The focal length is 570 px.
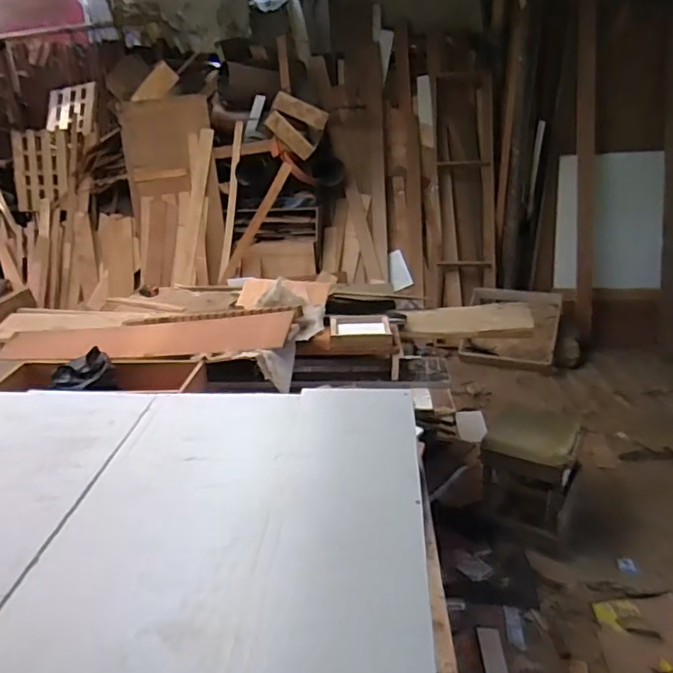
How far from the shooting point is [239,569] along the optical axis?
0.481m

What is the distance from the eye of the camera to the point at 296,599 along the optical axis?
1.459ft

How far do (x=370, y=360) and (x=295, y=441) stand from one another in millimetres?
1156

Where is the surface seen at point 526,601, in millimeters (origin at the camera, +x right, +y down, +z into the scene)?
(631, 877, 1883)

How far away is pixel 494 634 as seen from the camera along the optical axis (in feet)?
5.782

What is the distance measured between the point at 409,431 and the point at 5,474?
17.38 inches

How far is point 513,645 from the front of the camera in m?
1.740

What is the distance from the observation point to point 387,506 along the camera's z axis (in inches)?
20.81

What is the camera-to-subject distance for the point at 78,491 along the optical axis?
22.96 inches

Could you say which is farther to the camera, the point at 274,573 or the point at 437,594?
the point at 437,594

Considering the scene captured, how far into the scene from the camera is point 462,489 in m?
2.158

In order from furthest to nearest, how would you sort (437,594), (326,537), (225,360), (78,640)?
(225,360) → (437,594) → (326,537) → (78,640)

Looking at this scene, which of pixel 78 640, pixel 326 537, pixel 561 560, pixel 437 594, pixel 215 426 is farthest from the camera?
pixel 561 560

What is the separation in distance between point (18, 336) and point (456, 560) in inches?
69.34

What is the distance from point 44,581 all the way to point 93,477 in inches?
5.58

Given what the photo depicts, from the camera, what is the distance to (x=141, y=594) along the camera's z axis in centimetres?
46.3

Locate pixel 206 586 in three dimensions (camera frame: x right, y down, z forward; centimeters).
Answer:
(-10.7, 20.6, 46.7)

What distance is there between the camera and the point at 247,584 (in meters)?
0.465

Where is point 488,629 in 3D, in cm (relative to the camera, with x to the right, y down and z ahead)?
(47.5, 91.6, 177.7)

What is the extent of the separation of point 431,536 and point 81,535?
0.765 m

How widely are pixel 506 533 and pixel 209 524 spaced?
178.8 cm

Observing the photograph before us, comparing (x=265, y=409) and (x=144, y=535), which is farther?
(x=265, y=409)

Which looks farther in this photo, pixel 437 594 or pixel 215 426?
pixel 437 594
